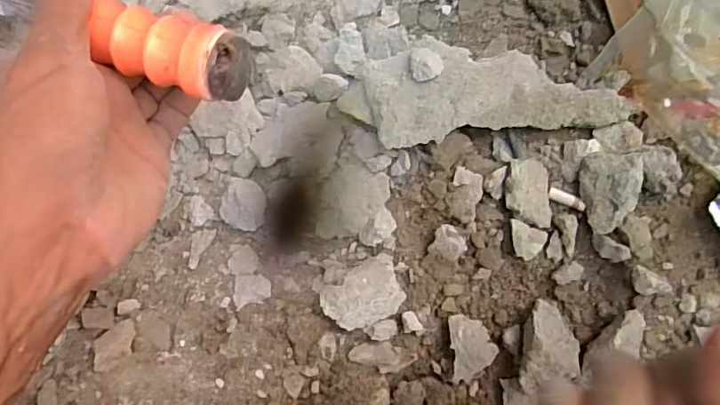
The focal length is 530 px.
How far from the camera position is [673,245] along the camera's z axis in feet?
1.178

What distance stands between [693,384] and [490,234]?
0.612 ft

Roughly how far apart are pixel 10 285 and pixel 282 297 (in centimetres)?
19.1

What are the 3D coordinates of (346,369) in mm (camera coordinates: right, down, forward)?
(-9, 110, 349)

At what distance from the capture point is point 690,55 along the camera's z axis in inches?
13.66

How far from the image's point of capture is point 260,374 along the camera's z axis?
0.355 metres

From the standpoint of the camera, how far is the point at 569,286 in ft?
1.169

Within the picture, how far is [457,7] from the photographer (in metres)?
0.399

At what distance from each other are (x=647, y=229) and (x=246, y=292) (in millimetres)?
272

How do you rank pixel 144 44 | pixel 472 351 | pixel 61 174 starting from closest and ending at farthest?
pixel 61 174
pixel 144 44
pixel 472 351

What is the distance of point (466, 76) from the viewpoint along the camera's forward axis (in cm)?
35.3

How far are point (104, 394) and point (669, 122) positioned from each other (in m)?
0.427

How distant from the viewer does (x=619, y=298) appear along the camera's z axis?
1.159ft

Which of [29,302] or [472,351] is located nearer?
[29,302]

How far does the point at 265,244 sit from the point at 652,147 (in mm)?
275

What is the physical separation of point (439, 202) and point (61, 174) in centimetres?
23.4

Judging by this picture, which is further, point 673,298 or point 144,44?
point 673,298

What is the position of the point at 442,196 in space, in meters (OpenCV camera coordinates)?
(0.056, -0.004, 0.361)

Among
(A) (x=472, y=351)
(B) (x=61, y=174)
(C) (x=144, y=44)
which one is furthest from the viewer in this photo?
(A) (x=472, y=351)

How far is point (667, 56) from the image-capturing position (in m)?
0.350

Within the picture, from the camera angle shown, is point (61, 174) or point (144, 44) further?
point (144, 44)

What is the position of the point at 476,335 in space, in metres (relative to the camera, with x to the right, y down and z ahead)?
(0.075, 0.086, 0.344)

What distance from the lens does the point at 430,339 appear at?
35.3 centimetres
